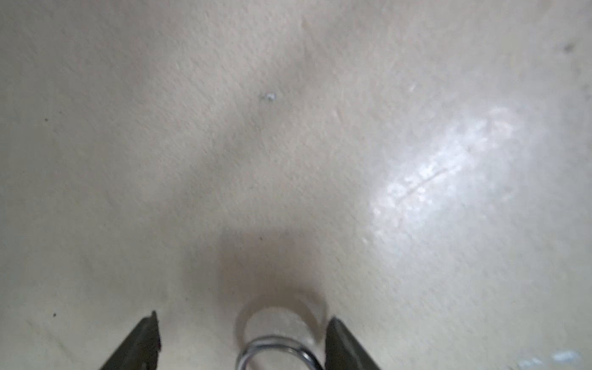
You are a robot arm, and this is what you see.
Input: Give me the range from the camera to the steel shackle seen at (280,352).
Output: about 110 mm
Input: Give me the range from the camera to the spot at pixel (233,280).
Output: about 101 mm
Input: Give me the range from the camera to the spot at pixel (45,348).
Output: about 111 mm
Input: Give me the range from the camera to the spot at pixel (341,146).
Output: about 87 mm
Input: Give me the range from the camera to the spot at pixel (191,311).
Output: about 105 mm
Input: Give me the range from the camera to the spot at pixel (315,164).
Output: about 89 mm
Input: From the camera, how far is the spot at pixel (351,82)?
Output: about 82 mm
